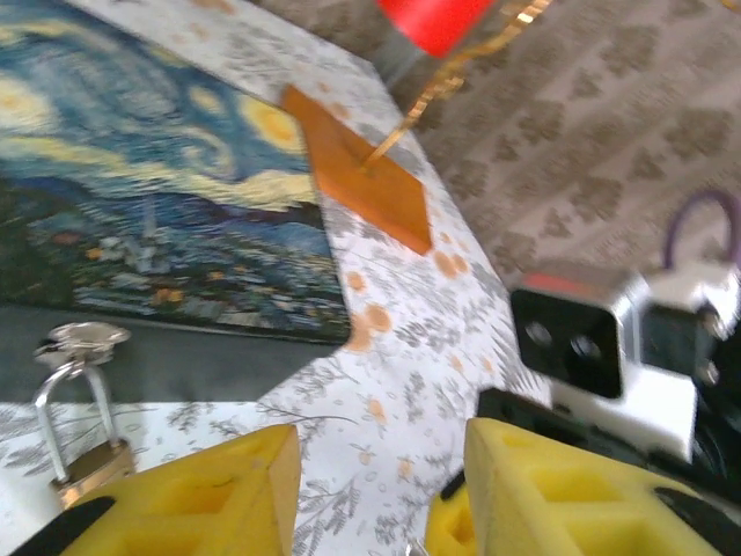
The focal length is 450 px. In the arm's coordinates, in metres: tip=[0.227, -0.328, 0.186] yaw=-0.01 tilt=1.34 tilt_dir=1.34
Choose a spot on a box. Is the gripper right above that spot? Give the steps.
Box: at (139, 220)
Spot straight below the gripper: (198, 538)
Offset right in the picture ≈ -0.060 m
Offset up in the picture ≈ 0.104 m
Picture right, in the arm's axes = (cos(yaw), sin(yaw)) = (cos(-0.01), sin(-0.01)) = (1.000, -0.010)
Picture up, in the arm's axes = (-sin(yaw), cos(yaw)) = (0.010, 1.000)
Move = offset right × picture right + offset up × picture up = -0.060 × (1.000, -0.010) + 0.104 × (0.010, 1.000) = (-0.059, 0.105) m
New position = tip + move = (0.227, -0.328) + (-0.059, 0.105) = (0.168, -0.223) m
Distance to move = √((-0.059)² + 0.105²) = 0.120 m
Lined up (within 0.02 m)? 0.120 ≥ 0.02, so no
